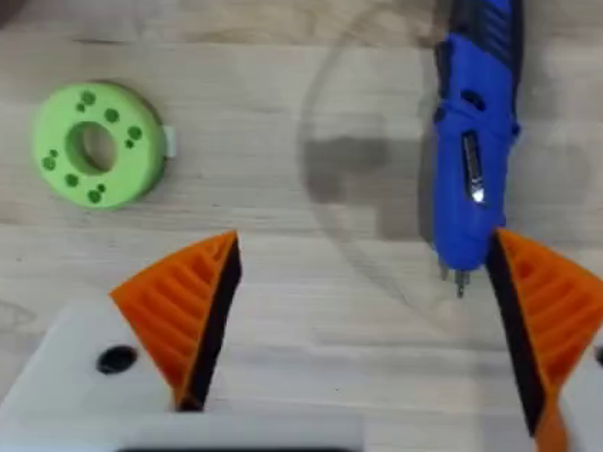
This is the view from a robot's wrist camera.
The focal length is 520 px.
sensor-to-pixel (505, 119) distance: 31.2 cm.
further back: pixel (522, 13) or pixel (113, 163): Pixel (113, 163).
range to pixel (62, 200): 41.5 cm.
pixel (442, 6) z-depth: 33.4 cm.
